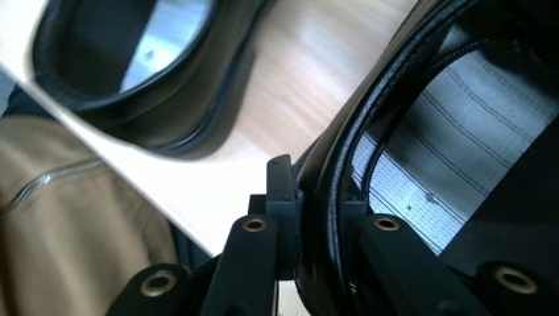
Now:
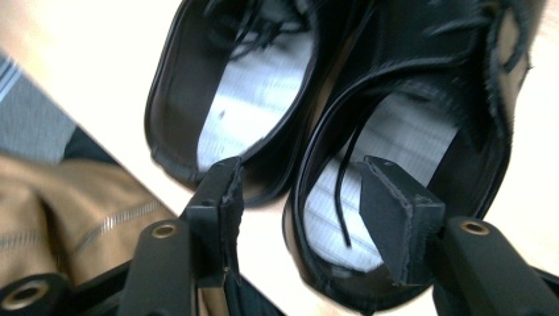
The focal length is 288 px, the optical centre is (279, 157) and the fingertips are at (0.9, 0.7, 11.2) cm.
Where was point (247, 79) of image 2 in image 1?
[180, 20]
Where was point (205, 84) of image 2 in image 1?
[128, 19]
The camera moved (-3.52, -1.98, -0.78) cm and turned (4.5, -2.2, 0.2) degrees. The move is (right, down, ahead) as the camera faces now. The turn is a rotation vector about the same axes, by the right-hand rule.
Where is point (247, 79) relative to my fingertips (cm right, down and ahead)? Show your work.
Same point in image 1: (180, 20)
Lens distortion: small
Without the rotation = (180, 20) rotated by (-4.5, 2.2, -0.2) degrees = (195, 49)
Disparity in x = 195 − 247 = -52 px
Pixels from centre = 195 − 279 = -84 px
Depth = (focal length × move right − pixels from centre × move ahead) / disparity = (288 × (-3.52) − (-84) × (-0.78)) / (-52) = (-1013.76 − 65.52) / (-52) = -1079.28 / (-52) = 20.8 cm
Right of the camera = (x − centre x) × depth / focal length = (247 − 279) × 20.8 / 288 = -2.3 cm
Down from the camera = (y − centre y) × depth / focal length = (79 − 157) × 20.8 / 288 = -5.6 cm
Offset = (right, down, depth) − fingertips = (-2.3, -5.6, 20.8) − (0.9, 0.7, 11.2) = (-3.2, -6.3, 9.6) cm
Between the fingers? no
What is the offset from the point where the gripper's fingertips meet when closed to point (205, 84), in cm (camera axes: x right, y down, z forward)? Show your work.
Same point in image 1: (128, 19)
Lens distortion: small
Without the rotation = (128, 19) rotated by (-4.5, 2.2, -0.2) degrees = (146, 49)
Disparity in x = 146 − 205 = -59 px
Pixels from centre = 146 − 279 = -133 px
Depth = (focal length × move right − pixels from centre × move ahead) / disparity = (288 × (-3.52) − (-133) × (-0.78)) / (-59) = (-1013.76 − 103.74) / (-59) = -1117.5 / (-59) = 18.9 cm
Right of the camera = (x − centre x) × depth / focal length = (205 − 279) × 18.9 / 288 = -4.9 cm
Down from the camera = (y − centre y) × depth / focal length = (84 − 157) × 18.9 / 288 = -4.8 cm
Offset = (right, down, depth) − fingertips = (-4.9, -4.8, 18.9) − (0.9, 0.7, 11.2) = (-5.8, -5.5, 7.7) cm
Between the fingers? no
